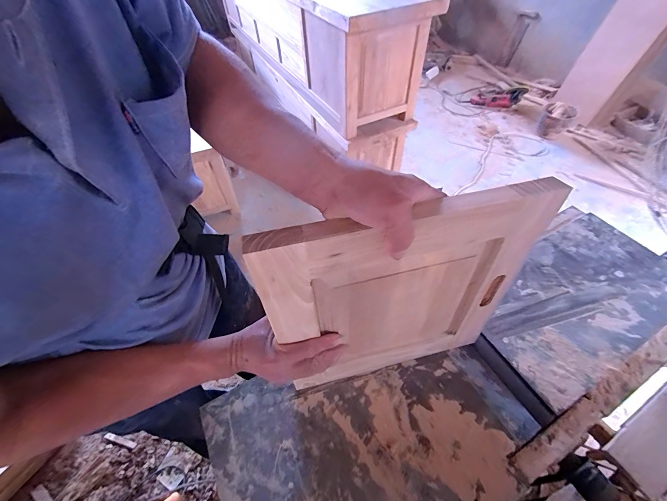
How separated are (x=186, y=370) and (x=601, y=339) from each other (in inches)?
28.23

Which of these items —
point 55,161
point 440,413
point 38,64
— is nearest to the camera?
point 38,64

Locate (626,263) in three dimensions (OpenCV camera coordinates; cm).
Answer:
(67.3, 3.1, 66.6)

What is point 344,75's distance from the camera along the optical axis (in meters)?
1.23

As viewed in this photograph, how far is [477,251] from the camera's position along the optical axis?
0.34m

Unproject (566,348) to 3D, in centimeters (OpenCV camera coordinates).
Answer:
(43.6, 18.3, 54.3)

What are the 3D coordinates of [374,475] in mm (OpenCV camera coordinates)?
(62, 338, 438)

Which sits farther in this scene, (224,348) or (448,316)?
(448,316)

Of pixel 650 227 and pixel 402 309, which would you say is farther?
pixel 650 227

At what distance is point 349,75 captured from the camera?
123.3 cm

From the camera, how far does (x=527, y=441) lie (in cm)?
46.0

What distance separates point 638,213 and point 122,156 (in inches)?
98.61

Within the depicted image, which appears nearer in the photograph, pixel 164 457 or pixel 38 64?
pixel 38 64

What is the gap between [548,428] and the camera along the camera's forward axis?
47.1 centimetres

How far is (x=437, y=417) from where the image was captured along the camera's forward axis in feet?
1.58

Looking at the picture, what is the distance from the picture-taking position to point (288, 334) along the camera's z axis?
374mm

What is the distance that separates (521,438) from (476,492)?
0.11 meters

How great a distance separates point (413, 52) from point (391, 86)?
161mm

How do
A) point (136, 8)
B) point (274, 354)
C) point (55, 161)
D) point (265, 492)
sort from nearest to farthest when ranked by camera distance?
1. point (55, 161)
2. point (136, 8)
3. point (274, 354)
4. point (265, 492)

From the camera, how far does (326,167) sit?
0.26m

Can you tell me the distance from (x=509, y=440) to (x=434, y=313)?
0.25 metres

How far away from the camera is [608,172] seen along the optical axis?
202.6 cm

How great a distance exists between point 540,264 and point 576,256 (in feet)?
0.31
